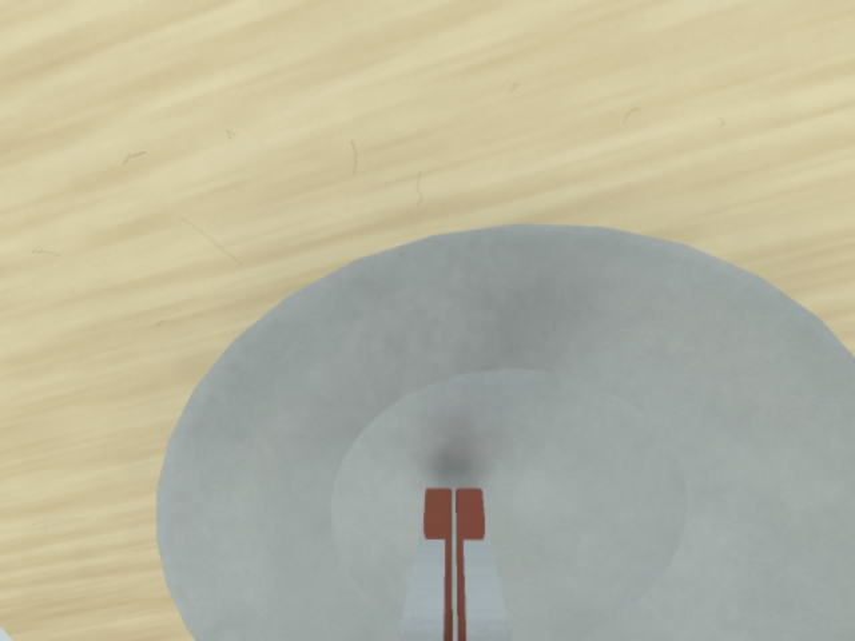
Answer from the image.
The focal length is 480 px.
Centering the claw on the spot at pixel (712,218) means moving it 5cm right and 7cm up.
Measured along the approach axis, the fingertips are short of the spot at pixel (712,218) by 1cm.
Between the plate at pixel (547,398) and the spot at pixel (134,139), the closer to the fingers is the plate.
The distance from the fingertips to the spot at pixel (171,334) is 8cm.
